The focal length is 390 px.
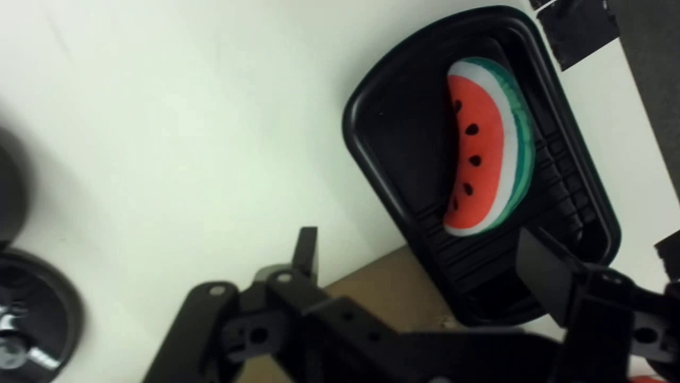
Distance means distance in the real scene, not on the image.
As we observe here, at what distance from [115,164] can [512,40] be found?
304 mm

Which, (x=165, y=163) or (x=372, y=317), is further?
(x=165, y=163)

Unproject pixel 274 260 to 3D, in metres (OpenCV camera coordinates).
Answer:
(-0.057, 0.058, 0.332)

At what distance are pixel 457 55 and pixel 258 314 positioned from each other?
0.801 feet

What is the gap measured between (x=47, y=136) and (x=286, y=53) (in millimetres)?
185

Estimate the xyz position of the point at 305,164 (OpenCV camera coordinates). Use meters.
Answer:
(-0.029, -0.022, 0.307)

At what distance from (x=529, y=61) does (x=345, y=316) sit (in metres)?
0.255

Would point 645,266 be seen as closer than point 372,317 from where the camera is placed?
No

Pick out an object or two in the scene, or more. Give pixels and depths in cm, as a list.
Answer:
- black tray (409,132): 30.1 cm
- watermelon (489,154): 27.6 cm

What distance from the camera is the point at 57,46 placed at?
0.268 meters

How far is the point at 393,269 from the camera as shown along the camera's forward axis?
0.324 meters

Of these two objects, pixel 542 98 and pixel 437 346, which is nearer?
pixel 437 346

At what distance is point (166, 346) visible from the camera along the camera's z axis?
90 mm

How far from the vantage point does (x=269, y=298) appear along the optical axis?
11.1 cm

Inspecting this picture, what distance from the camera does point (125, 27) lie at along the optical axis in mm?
268

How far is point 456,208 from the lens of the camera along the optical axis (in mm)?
308

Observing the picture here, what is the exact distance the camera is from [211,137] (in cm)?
29.5

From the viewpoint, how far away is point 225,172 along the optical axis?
0.304 metres
